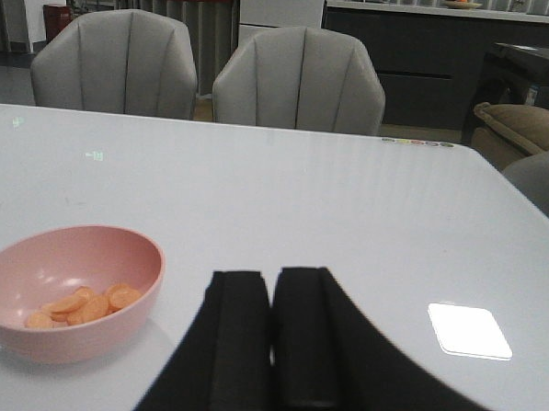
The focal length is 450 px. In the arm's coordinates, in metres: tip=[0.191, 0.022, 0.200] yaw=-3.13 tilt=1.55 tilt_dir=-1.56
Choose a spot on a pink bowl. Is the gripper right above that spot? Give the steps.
Pink bowl: pixel (40, 268)
Where the gripper would land: below the image
Error right in the image ≈ -0.183 m
Error up in the image ≈ 0.228 m
Image right, in the arm's axes = (cos(yaw), sin(yaw)) = (cos(-3.13), sin(-3.13)) = (-1.000, -0.012)
Image up, in the arm's axes = (-sin(yaw), cos(yaw)) = (0.012, -1.000)
Move = error right × image right + error up × image up = -0.183 × (-1.000, -0.012) + 0.228 × (0.012, -1.000) = (0.186, -0.226) m
Goal = tip + move = (0.191, 0.022) + (0.186, -0.226) = (0.377, -0.204) m
Distance to move = √(0.186² + (-0.226)²) = 0.293 m
Lined up (within 0.02 m)? 0.293 ≥ 0.02, so no
